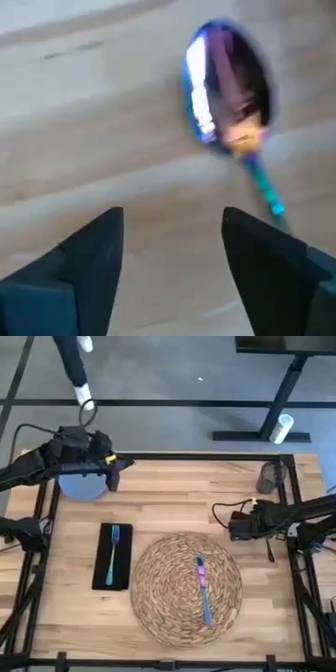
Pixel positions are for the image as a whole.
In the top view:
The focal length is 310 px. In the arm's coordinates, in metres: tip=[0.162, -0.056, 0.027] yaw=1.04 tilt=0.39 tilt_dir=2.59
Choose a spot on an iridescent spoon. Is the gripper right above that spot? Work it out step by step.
Iridescent spoon: at (230, 89)
Where the gripper would land: (167, 206)
Gap right in the picture ≈ 0.030 m
Gap up in the picture ≈ 0.059 m
Picture right, in the arm's axes = (cos(yaw), sin(yaw)) = (cos(1.04), sin(1.04)) = (0.506, 0.862)
Picture up, in the arm's axes = (-sin(yaw), cos(yaw)) = (-0.862, 0.506)
Move = gap right · picture right + gap up · picture up = 0.030 · (0.506, 0.862) + 0.059 · (-0.862, 0.506) = (-0.036, 0.056) m
Goal = tip + move = (0.162, -0.056) + (-0.036, 0.056) = (0.126, 0.000) m
Distance to move = √((-0.036)² + 0.056²) = 0.067 m
Lined up (within 0.02 m)? 0.067 ≥ 0.02, so no
